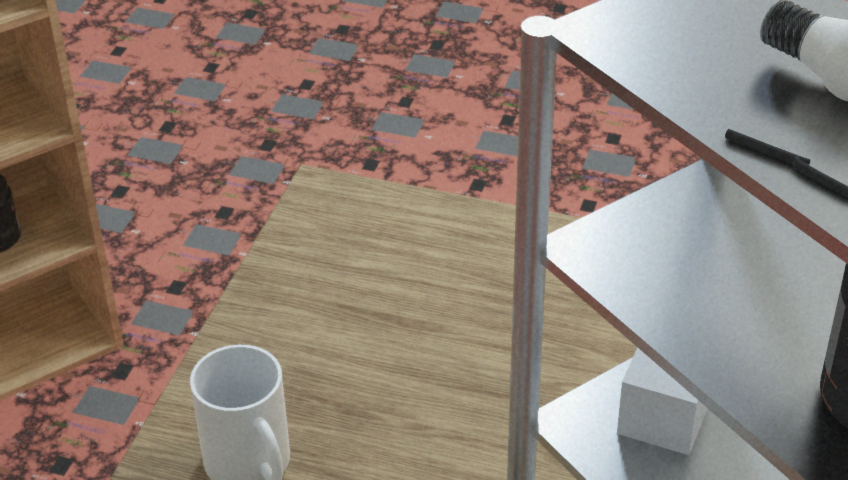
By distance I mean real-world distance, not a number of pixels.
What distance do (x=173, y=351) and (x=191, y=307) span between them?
107 millimetres

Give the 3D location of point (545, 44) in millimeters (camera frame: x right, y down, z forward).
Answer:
(66, -107, 844)

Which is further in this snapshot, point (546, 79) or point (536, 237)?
point (536, 237)

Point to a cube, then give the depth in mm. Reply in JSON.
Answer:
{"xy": [657, 407], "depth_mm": 1011}

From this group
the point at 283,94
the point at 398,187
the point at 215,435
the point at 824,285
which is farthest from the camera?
the point at 283,94

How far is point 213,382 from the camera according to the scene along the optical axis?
1430 millimetres

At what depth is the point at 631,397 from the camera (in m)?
1.015

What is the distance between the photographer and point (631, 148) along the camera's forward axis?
2.947m

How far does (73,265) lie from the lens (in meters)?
2.591

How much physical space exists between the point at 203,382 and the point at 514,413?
1.503ft

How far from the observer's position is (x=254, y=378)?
4.726ft

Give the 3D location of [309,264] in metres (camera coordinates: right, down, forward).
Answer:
(-0.123, 0.026, 1.662)

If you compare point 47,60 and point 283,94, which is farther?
point 283,94

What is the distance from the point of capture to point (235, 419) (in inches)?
53.69

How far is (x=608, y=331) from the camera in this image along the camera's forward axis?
157.8cm

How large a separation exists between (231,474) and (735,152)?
2.542 ft

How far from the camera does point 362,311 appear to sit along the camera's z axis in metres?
1.606

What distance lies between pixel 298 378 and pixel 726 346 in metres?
0.721
